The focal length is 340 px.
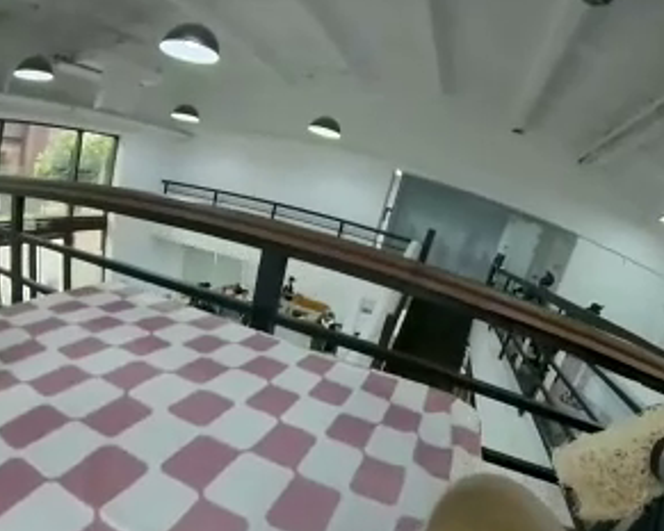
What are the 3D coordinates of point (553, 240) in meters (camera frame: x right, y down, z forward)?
(3.782, -0.658, 5.451)

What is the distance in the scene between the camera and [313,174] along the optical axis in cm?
656.2

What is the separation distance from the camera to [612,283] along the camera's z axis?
5.049 m

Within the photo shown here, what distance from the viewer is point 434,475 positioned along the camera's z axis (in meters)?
0.395

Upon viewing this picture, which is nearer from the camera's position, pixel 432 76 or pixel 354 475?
pixel 354 475

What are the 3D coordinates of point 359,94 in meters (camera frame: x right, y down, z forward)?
(0.369, -2.909, 6.006)

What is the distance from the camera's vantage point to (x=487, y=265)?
5906 millimetres

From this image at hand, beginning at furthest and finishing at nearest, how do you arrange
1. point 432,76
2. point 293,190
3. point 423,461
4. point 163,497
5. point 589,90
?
point 293,190 → point 432,76 → point 589,90 → point 423,461 → point 163,497

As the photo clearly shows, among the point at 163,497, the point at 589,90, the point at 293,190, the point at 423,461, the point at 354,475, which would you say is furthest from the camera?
the point at 293,190

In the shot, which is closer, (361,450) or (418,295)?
(361,450)

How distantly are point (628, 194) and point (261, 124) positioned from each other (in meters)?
6.488

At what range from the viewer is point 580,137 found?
4694mm

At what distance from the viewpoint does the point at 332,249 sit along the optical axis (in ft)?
2.683

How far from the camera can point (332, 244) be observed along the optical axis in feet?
2.697

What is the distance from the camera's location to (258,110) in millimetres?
6554

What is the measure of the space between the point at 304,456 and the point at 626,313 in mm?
7068

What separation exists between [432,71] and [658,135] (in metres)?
3.185

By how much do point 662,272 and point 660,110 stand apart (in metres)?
3.580

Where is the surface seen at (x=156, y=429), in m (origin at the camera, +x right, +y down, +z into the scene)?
(-0.232, 0.190, 0.396)

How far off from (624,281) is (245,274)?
6997mm

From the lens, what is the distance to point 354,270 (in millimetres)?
804

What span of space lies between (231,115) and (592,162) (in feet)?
20.503

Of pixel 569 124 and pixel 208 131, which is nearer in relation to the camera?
pixel 569 124
